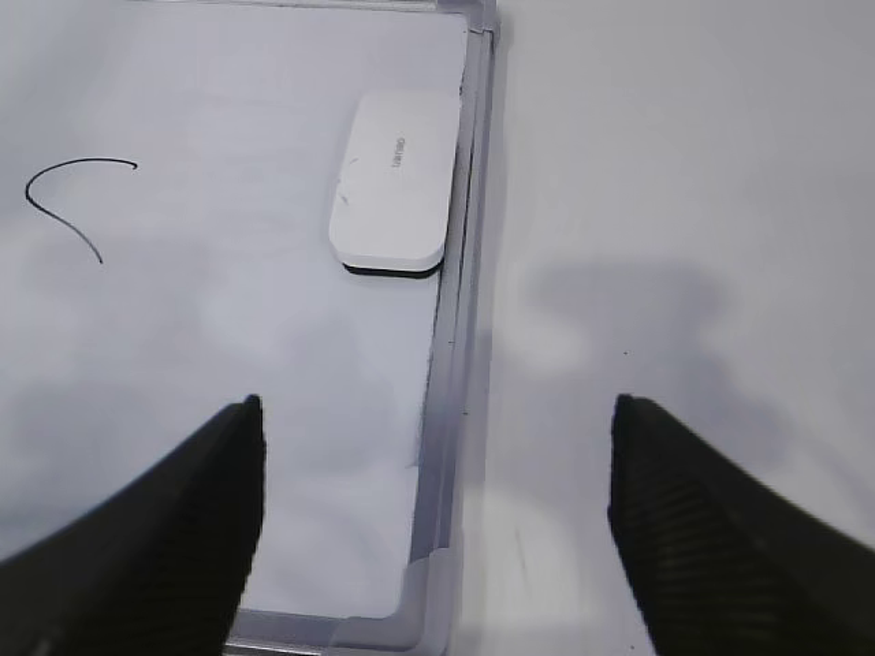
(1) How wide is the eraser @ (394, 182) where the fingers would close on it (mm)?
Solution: 61 mm.
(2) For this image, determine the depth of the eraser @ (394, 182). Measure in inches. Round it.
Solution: 14 in.
